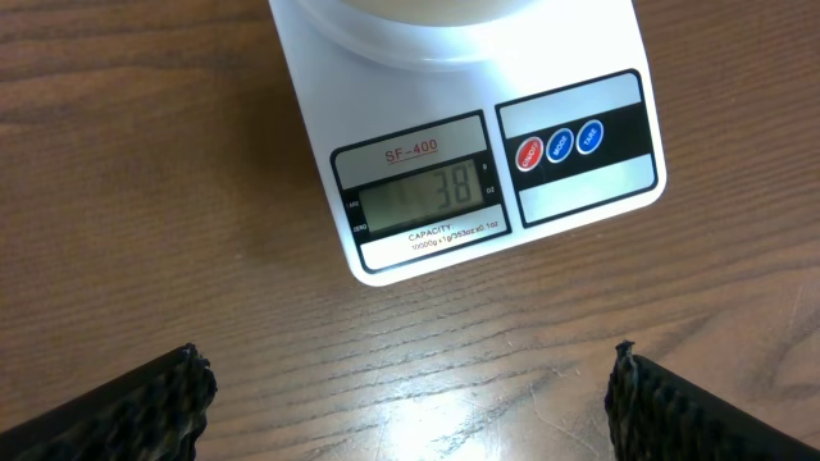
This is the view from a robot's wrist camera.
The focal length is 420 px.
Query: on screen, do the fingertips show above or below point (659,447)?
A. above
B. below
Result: A
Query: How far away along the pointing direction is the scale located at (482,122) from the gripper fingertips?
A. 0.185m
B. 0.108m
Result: B
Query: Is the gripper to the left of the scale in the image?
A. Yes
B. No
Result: A
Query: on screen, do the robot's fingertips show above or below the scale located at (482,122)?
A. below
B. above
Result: A
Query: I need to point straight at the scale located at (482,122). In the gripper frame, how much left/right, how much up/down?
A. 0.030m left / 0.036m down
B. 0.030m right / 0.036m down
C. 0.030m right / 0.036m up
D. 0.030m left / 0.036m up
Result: C
